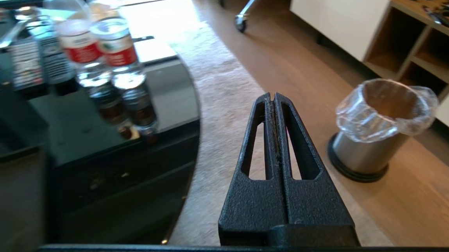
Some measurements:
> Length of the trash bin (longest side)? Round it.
37 cm
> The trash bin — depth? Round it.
69 cm
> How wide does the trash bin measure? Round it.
21 cm
